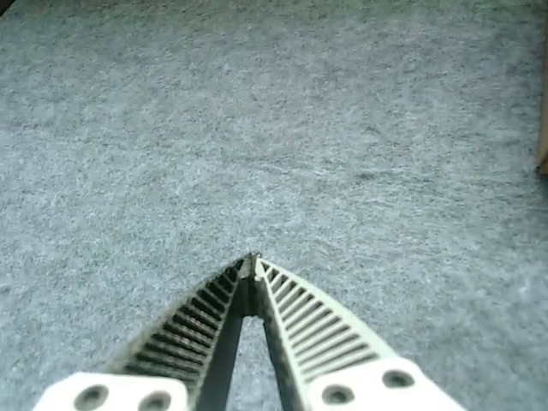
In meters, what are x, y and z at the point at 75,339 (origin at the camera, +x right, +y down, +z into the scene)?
(-0.104, 0.070, 0.204)

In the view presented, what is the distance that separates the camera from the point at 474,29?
254mm

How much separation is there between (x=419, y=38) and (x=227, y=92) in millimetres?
136

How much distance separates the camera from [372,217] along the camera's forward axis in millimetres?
202

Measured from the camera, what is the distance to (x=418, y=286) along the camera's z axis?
7.04 inches

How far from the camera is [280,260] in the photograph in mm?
201

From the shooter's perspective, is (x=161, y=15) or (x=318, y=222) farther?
(x=161, y=15)

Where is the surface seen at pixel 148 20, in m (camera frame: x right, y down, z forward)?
(-0.114, -0.168, 0.350)

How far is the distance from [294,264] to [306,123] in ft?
0.313

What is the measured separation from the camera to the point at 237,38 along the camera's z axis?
30.7 centimetres

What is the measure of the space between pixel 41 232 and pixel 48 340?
0.074 m

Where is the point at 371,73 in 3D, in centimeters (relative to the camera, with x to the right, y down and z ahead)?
(6.4, -8.7, 25.5)

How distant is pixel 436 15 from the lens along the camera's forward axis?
0.269m

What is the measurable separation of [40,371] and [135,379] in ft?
0.537

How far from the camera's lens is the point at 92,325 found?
206mm

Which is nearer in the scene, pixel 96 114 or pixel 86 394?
pixel 86 394

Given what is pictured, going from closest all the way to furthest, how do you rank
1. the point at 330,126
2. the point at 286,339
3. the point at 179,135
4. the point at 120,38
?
the point at 286,339
the point at 330,126
the point at 179,135
the point at 120,38

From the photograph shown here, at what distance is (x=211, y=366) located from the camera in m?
0.087

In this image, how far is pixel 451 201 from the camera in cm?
19.6

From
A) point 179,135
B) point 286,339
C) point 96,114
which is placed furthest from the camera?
point 96,114

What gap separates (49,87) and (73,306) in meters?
0.211

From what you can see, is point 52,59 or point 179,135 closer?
point 179,135

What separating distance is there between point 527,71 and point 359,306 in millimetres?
174
